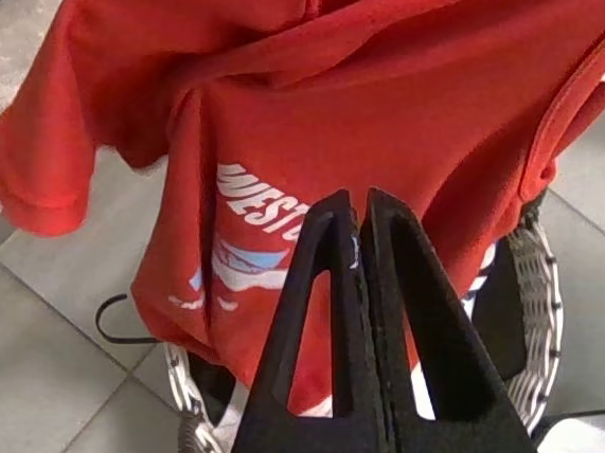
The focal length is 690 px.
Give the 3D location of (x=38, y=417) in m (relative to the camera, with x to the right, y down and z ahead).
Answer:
(-0.357, 0.258, 0.909)

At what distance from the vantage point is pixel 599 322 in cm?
108.7

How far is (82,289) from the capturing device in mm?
995

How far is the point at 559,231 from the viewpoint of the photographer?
1.149 meters

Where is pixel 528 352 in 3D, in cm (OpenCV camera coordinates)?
(22.2, 12.6, 67.7)

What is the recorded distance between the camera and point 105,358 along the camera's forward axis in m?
0.958

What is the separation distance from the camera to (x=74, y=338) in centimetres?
96.2

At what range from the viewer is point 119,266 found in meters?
1.019

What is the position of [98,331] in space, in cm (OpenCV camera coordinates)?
(-29.5, 15.1, 97.2)

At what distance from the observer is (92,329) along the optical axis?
97.1cm

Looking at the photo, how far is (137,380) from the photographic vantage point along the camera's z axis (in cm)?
95.2

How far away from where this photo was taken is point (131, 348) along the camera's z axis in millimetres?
970
